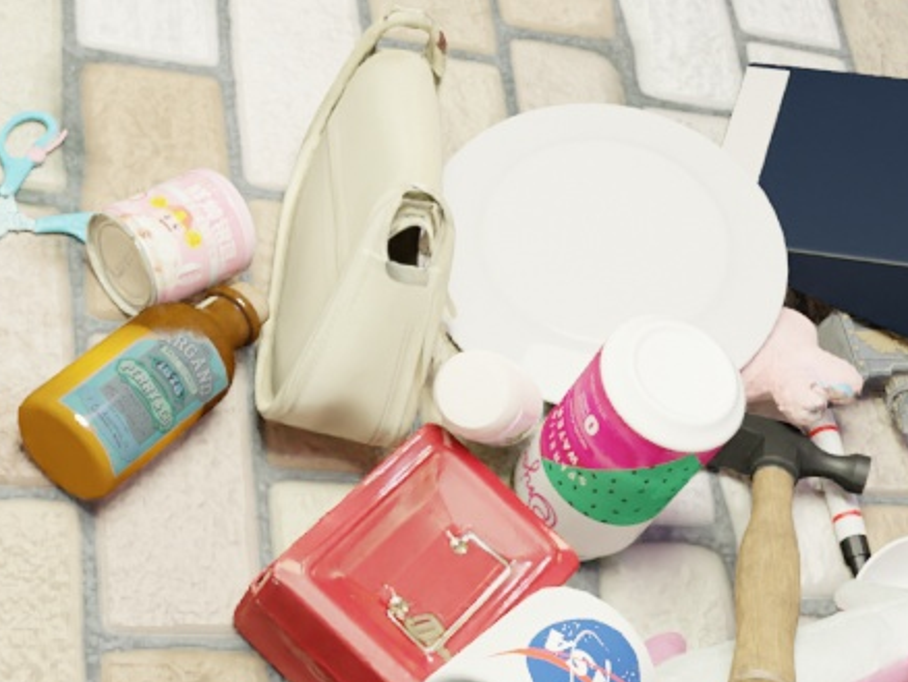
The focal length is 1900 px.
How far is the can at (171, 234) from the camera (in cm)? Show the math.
Opposite edges: (95, 275), (248, 208)
Physical size ~ 9.7 cm
Apparent size = sqrt((248 - 95)**2 + (275 - 208)**2) = 167 px
Distance = focal length * physical size / apparent size = 1900 * 9.7 / 167 = 110.4 cm
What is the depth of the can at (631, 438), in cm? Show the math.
Opposite edges: (714, 340), (545, 520)
Physical size ~ 14.4 cm
Apparent size = sqrt((714 - 545)**2 + (520 - 340)**2) = 247 px
Distance = focal length * physical size / apparent size = 1900 * 14.4 / 247 = 110.8 cm
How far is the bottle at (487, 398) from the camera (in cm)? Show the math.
Opposite edges: (431, 398), (543, 399)
Physical size ~ 6.6 cm
Apparent size = sqrt((543 - 431)**2 + (399 - 398)**2) = 112 px
Distance = focal length * physical size / apparent size = 1900 * 6.6 / 112 = 112.0 cm
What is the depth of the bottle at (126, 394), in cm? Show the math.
Opposite edges: (38, 468), (257, 303)
Physical size ~ 15.3 cm
Apparent size = sqrt((257 - 38)**2 + (468 - 303)**2) = 274 px
Distance = focal length * physical size / apparent size = 1900 * 15.3 / 274 = 106.1 cm
